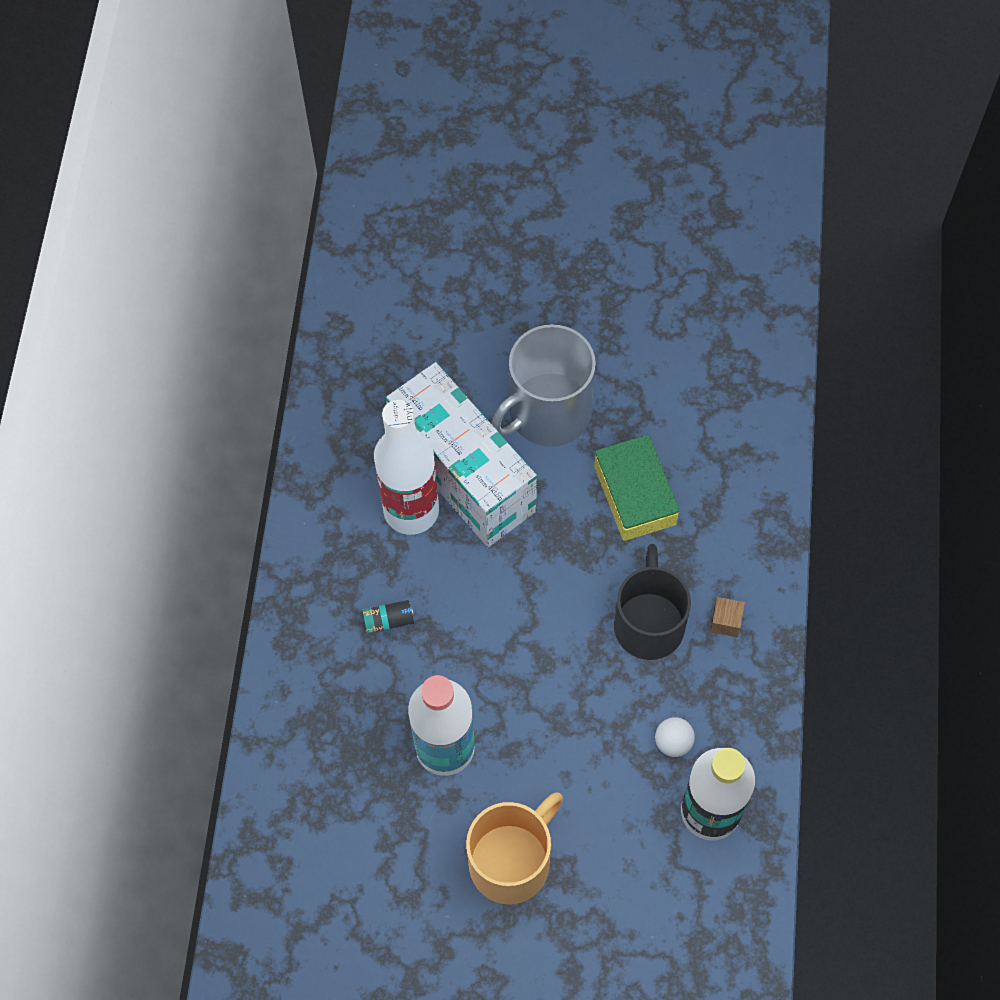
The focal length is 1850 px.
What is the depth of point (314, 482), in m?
2.008
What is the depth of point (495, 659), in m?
1.925
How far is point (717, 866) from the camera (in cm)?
183.6
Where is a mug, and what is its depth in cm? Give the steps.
Pixel: (511, 850)
Edges: (498, 902), (517, 803)
Size in pixels = sqrt((517 - 498)**2 + (902 - 803)**2) = 101 px
True size ~ 9.9 cm
Depth = focal length * true size / size in pixels = 1850 * 9.9 / 101 = 181.3 cm
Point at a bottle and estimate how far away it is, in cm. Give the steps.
Pixel: (442, 726)
Edges: (412, 731), (472, 719)
Size in pixels = sqrt((472 - 412)**2 + (731 - 719)**2) = 61 px
True size ~ 5.8 cm
Depth = focal length * true size / size in pixels = 1850 * 5.8 / 61 = 175.9 cm
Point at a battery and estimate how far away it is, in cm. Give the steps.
Pixel: (388, 616)
Edges: (365, 621), (412, 611)
Size in pixels = sqrt((412 - 365)**2 + (621 - 611)**2) = 48 px
True size ~ 5.0 cm
Depth = focal length * true size / size in pixels = 1850 * 5.0 / 48 = 192.7 cm
